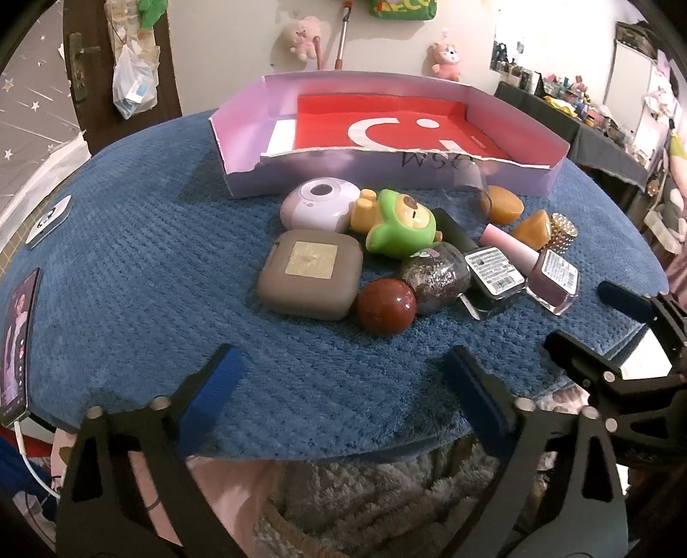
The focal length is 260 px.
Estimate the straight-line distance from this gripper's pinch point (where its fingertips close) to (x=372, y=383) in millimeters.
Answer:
31

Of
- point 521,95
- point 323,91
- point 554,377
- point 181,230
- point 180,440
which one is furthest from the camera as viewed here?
point 521,95

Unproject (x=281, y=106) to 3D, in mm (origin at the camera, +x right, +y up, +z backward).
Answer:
(-83, 237, -312)

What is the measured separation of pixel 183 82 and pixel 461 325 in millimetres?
1591

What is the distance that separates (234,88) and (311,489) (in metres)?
1.54

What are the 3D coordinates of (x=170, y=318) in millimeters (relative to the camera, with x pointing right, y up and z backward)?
(-94, -24, -122)

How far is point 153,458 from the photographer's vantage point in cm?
4.1

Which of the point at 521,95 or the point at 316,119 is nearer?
the point at 316,119

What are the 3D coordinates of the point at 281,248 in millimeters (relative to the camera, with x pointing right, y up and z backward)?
(-30, 13, -130)

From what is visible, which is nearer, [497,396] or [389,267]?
[497,396]

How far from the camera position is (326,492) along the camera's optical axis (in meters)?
0.20

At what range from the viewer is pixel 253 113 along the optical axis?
0.25 metres

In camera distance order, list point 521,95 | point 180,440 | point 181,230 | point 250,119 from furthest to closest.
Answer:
point 521,95
point 250,119
point 181,230
point 180,440

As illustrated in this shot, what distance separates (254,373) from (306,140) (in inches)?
9.60

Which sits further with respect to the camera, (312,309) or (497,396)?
(312,309)

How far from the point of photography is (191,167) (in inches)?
9.19

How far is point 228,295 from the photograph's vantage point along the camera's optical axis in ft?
0.44

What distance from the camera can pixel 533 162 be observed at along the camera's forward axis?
0.721ft

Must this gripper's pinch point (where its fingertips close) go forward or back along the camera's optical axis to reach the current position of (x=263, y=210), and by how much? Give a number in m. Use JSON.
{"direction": "forward", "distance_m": 0.050}

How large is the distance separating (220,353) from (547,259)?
18.4cm

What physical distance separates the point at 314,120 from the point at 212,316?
0.946 feet

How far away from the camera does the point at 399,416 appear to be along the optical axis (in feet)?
0.32

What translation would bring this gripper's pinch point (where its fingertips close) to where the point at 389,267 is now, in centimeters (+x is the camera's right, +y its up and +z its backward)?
(2.7, 3.9, -1.6)

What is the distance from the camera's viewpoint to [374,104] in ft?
1.04

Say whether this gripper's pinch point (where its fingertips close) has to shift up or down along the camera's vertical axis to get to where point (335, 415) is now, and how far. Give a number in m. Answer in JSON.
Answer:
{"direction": "down", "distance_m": 0.022}

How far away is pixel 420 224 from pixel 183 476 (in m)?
0.14

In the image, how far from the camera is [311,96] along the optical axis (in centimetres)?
30.4
